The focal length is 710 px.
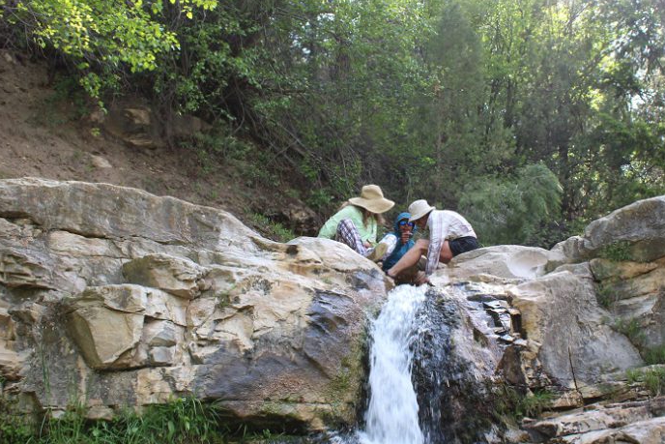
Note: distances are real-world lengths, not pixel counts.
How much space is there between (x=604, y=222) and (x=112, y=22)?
22.7ft

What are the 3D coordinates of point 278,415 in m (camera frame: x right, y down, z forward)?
(-0.42, 1.53, 5.68)

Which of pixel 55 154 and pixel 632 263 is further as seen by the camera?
pixel 55 154

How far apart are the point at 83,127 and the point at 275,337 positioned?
7385 mm

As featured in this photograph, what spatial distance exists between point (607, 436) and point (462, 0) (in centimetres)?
1159

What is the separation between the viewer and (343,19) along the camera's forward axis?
41.4 feet

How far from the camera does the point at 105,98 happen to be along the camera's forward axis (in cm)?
1239

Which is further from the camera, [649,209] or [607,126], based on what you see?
[607,126]

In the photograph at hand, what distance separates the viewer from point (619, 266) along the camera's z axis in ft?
25.8

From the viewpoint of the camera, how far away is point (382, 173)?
45.0ft

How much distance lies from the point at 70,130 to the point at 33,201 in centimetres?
608

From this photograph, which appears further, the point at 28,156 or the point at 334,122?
the point at 334,122

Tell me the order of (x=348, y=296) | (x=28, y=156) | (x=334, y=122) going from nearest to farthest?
(x=348, y=296) → (x=28, y=156) → (x=334, y=122)

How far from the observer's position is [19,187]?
607 centimetres

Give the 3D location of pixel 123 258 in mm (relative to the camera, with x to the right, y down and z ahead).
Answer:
(-1825, 319, 6346)

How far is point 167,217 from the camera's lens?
269 inches

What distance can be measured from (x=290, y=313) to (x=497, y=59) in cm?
1126

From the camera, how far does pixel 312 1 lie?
41.9 feet

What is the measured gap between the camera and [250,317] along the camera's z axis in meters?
6.08

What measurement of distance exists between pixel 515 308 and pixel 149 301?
3.65 metres

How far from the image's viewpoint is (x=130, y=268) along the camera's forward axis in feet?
20.2

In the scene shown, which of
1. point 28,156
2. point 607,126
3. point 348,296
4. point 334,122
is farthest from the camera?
point 607,126

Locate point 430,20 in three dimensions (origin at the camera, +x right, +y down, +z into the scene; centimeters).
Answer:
(199, -407, 1408)
